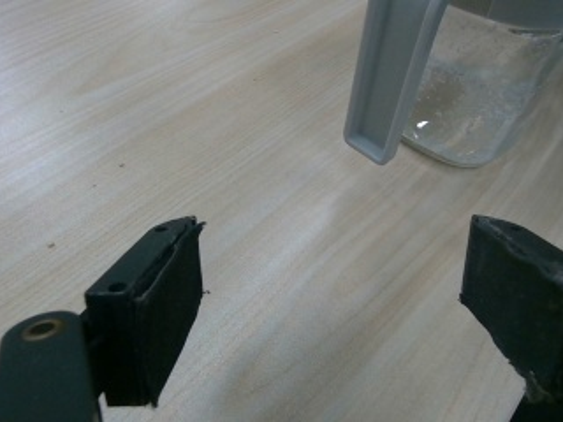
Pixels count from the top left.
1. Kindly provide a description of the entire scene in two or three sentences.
A light wood-grain surface with a few small dark specks fills most of the view. A transparent container with a grey handle stands at the upper right and is partly cut off by the edge of the photo. Two dark gripper fingers with somewhat worn edges extend into the lower left and lower right.
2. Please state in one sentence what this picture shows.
The picture shows a clear container with a grey handle standing on a light wood-grain surface, with two dark gripper fingers in the foreground.
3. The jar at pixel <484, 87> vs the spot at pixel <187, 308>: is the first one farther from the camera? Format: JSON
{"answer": true}
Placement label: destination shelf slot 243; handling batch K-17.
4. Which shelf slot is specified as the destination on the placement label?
Shelf slot 243.
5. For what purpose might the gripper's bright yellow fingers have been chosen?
The gripper's fingers are black rather than bright yellow.
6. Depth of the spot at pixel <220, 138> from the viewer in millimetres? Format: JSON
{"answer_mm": 192}
